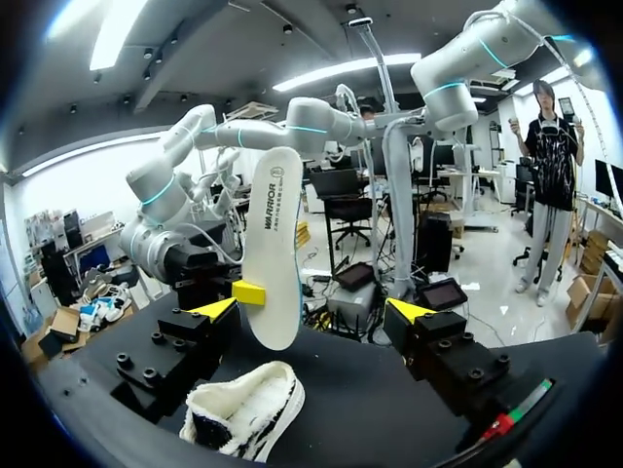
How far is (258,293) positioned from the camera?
23.1 cm

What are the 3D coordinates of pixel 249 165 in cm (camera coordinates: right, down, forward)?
(-189.6, -189.0, 570.9)

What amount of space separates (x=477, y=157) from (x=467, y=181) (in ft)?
3.671

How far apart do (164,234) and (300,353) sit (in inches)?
12.28

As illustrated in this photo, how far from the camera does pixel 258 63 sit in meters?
2.964

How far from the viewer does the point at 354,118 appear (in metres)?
0.741

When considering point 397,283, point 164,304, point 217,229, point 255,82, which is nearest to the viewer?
point 164,304

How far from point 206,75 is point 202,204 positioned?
10.260 ft

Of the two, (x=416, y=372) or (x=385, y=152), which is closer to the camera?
(x=416, y=372)

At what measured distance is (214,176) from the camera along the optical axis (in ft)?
4.221

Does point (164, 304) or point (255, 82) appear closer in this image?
point (164, 304)

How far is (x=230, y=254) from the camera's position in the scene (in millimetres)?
1885

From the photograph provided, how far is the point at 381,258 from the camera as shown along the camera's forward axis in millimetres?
1224

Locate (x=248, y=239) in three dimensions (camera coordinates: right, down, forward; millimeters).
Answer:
(-79, 13, 244)

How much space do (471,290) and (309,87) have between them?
5.099m

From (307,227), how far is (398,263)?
2176mm

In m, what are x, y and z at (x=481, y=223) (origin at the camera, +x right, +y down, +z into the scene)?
(2.470, -0.077, 2.290)

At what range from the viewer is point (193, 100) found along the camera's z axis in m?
3.584

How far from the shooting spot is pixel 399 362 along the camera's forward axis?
0.253m

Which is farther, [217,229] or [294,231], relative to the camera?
[217,229]

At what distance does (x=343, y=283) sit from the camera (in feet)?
3.925

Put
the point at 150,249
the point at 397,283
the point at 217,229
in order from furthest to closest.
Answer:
the point at 217,229, the point at 397,283, the point at 150,249

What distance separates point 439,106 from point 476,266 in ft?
6.381
